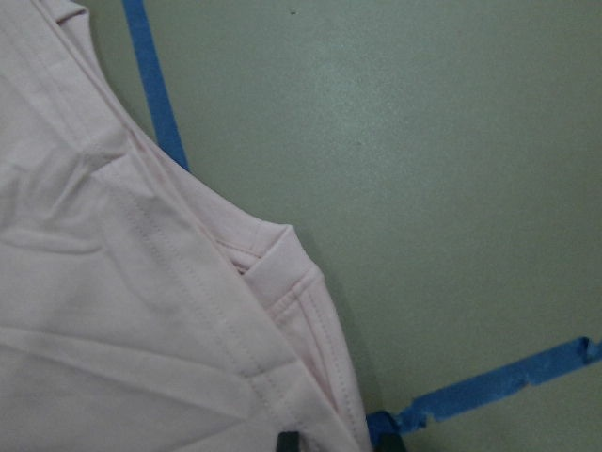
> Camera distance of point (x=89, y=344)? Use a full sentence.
The estimated depth of point (x=89, y=344) from the camera is 16.6 cm.
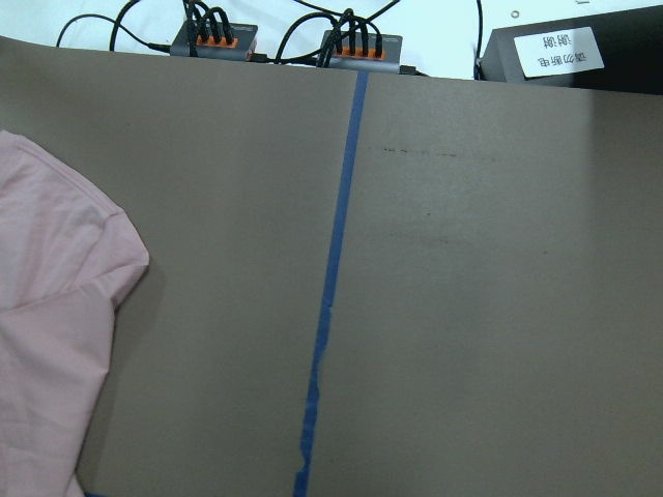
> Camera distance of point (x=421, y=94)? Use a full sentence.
The estimated depth of point (x=421, y=94) from the camera is 44.4 cm.
